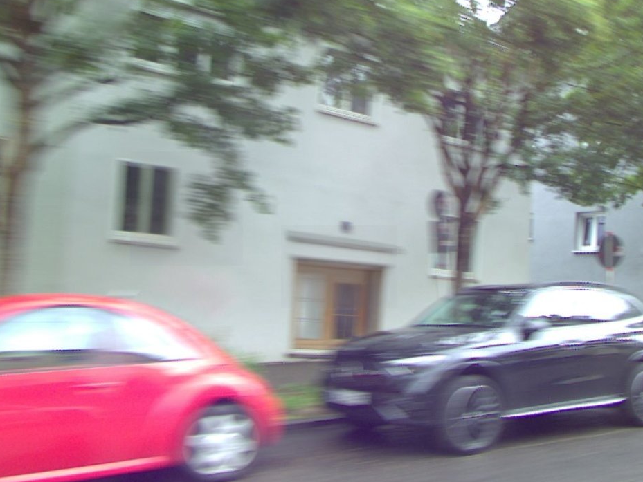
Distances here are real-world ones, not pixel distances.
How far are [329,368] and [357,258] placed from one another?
750 centimetres

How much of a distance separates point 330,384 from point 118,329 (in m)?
2.18

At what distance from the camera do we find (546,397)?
282 inches

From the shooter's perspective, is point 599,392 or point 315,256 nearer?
point 599,392

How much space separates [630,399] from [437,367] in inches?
120

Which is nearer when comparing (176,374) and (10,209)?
(176,374)

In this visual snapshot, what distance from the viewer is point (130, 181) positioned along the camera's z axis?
16.6 metres

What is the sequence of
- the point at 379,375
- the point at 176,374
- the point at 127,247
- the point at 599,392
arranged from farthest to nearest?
the point at 127,247 → the point at 599,392 → the point at 379,375 → the point at 176,374

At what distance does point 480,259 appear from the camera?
1587 centimetres

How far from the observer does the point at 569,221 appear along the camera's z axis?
2183 centimetres

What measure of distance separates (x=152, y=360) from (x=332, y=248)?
9.12m

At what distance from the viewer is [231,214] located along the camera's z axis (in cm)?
1250

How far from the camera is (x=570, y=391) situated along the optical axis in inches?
293

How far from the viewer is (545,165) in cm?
1223

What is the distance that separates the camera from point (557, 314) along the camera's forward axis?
7.94m

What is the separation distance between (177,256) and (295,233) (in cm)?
242

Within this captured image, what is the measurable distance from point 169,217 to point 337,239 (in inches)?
189

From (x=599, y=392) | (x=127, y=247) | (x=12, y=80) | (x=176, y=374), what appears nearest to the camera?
(x=176, y=374)

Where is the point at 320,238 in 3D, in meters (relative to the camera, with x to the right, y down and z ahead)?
(-0.03, -0.03, 13.91)

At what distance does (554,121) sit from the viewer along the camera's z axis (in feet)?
45.2

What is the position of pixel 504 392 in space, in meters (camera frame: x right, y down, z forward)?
(1.80, 1.44, 6.70)

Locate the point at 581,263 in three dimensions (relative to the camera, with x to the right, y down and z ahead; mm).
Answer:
(8092, 688, 21360)

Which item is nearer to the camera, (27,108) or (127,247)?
(27,108)
